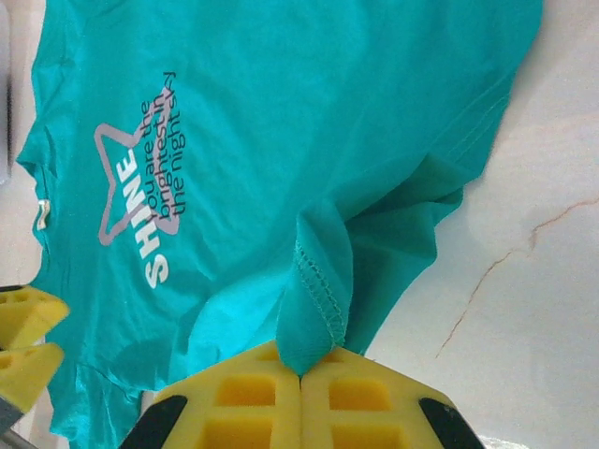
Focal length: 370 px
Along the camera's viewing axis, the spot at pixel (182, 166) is 33 centimetres out.
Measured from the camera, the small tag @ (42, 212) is 48 centimetres away.
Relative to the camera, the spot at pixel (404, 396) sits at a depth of 6 centimetres.
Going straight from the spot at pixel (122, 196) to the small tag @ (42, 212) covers 19 centimetres.
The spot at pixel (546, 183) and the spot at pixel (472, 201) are 3 centimetres apart.
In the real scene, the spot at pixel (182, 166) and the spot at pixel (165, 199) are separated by 4 centimetres, point to point.
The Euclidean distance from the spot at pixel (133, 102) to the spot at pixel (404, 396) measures 39 centimetres.
